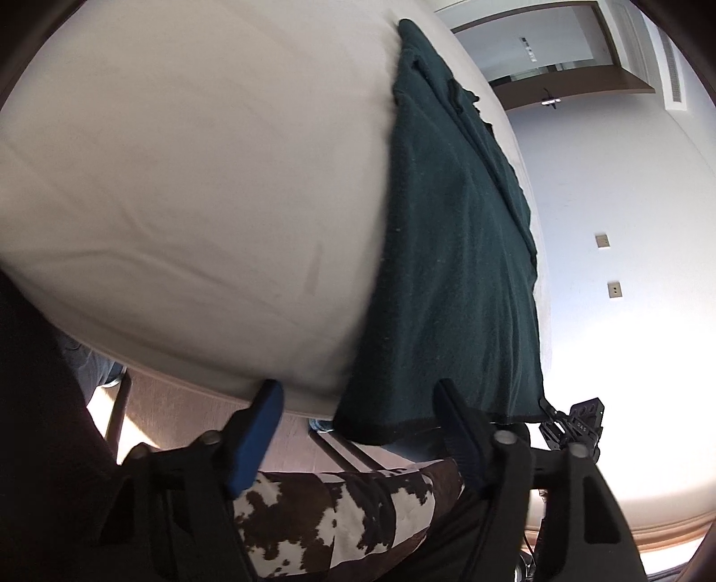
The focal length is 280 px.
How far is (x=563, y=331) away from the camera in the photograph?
111.2 cm

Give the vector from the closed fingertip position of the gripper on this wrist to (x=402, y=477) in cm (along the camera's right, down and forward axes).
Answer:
(3.9, 11.1, 7.1)

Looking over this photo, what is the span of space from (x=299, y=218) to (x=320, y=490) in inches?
5.94

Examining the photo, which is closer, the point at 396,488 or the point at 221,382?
the point at 221,382

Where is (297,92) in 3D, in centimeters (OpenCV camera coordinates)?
(-2.8, -9.8, 9.4)

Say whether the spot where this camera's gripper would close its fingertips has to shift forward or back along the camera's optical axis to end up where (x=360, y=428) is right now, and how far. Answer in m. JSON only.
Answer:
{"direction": "back", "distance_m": 0.029}

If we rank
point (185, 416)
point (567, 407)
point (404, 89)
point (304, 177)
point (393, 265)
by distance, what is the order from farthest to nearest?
1. point (567, 407)
2. point (185, 416)
3. point (404, 89)
4. point (393, 265)
5. point (304, 177)

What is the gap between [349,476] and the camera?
17.1 cm

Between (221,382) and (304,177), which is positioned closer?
(221,382)

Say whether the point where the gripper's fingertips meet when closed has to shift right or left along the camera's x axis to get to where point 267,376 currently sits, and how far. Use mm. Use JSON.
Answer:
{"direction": "left", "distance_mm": 29}

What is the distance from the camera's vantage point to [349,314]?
108mm

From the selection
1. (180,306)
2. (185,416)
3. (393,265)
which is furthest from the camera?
(185,416)

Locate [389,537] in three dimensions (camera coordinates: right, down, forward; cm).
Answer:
(2.4, 17.2, 15.1)

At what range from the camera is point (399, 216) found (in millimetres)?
133

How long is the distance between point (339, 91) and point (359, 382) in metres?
0.149

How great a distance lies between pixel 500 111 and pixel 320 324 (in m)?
1.245

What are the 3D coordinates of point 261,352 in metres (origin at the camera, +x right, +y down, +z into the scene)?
(-0.030, 0.014, 0.081)

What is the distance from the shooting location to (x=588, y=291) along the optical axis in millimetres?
1048

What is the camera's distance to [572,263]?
1.140 m

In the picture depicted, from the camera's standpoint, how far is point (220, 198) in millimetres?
71

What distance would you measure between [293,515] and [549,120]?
2.469 meters

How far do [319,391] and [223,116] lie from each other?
0.107 metres

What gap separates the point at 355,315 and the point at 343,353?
16mm

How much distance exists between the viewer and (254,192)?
8.0cm

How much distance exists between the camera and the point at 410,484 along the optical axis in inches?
7.75

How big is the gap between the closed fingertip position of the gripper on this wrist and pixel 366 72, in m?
0.198
